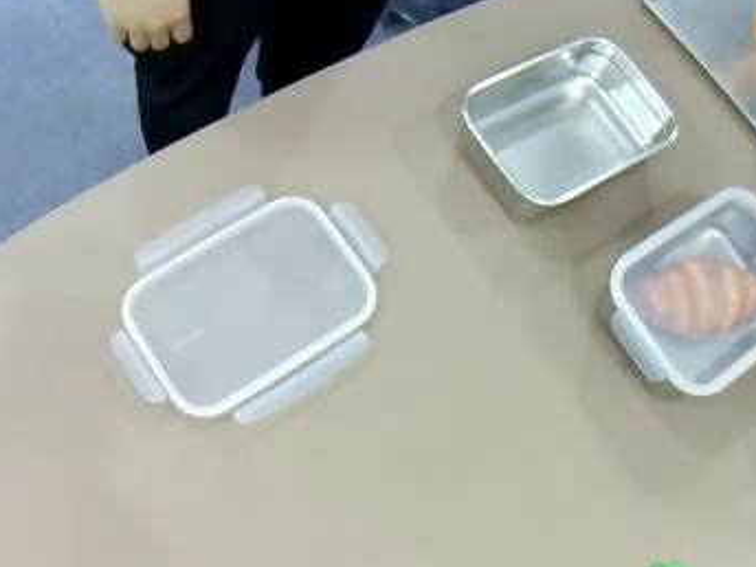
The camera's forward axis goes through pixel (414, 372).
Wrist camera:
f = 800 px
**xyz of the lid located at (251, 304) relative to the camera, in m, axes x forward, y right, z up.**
(0.622, -0.129, 0.054)

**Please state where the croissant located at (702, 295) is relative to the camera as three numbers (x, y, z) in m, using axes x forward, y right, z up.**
(0.665, 0.251, 0.067)

